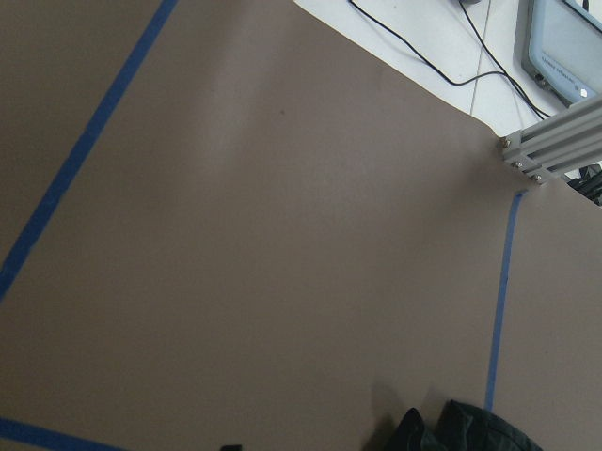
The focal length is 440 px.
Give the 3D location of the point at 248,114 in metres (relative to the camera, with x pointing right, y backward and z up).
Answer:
(-0.043, -0.356, 0.093)

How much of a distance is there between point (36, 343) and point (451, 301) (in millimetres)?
328

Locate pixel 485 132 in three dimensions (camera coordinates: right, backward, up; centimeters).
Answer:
(20.2, -48.1, 10.6)

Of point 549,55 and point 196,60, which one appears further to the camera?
point 549,55

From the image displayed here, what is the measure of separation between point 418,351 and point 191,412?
7.61 inches

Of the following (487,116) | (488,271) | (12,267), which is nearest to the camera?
(12,267)

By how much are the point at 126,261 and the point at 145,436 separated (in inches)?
4.35

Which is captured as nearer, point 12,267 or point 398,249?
point 12,267

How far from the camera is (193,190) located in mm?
321

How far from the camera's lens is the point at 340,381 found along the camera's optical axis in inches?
13.19

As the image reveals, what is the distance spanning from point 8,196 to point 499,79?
0.683 metres

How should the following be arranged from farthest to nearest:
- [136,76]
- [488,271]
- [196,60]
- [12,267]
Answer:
[488,271] > [196,60] > [136,76] > [12,267]

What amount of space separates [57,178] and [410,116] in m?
0.317

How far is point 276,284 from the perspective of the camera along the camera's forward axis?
0.331 metres

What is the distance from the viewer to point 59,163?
11.23 inches

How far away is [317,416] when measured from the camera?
319mm

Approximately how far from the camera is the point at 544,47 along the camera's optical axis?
71.7 centimetres

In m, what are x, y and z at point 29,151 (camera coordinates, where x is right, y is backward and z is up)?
(-0.174, -0.279, 0.049)

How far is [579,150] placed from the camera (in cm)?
44.8

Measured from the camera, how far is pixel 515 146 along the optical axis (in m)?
0.471

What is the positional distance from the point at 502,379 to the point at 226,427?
0.267 meters

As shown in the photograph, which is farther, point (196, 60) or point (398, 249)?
point (398, 249)

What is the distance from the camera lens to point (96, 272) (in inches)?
11.03
